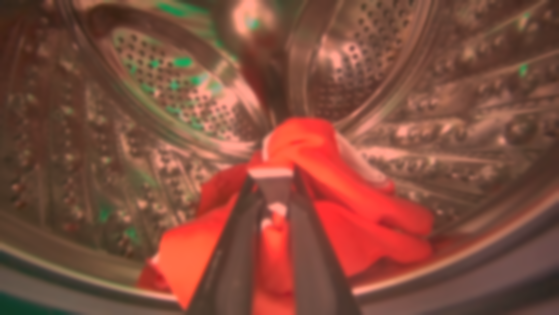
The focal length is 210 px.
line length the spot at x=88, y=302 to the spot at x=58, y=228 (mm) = 59
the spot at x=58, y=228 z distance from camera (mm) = 144
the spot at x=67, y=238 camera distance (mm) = 144
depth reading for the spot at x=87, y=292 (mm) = 128
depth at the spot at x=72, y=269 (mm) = 131
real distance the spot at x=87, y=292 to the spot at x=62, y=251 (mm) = 33
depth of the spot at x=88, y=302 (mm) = 125
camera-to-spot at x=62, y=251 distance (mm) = 135
